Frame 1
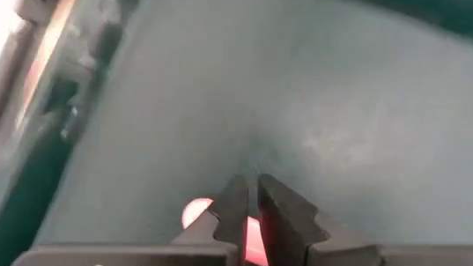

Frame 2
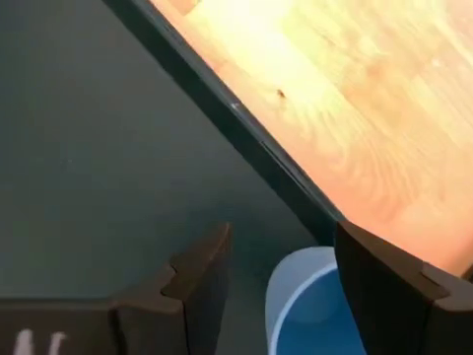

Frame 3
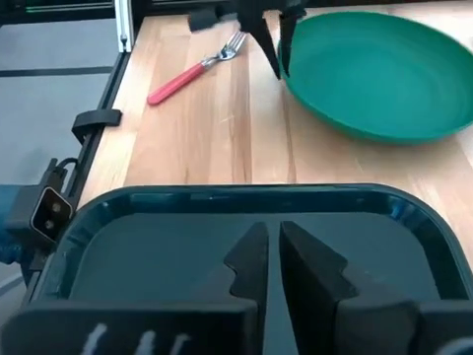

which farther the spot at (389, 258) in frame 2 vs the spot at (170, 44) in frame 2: The spot at (170, 44) in frame 2
